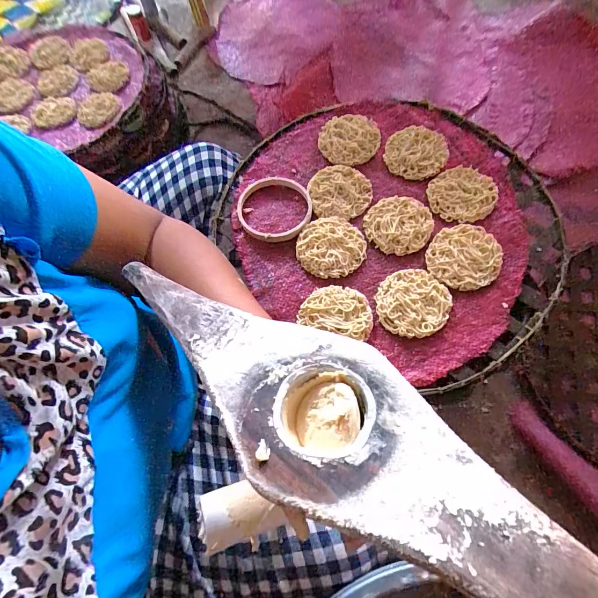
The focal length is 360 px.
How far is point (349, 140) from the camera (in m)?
0.449
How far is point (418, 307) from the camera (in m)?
0.371
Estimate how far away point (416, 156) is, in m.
0.436
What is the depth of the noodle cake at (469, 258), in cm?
38.6
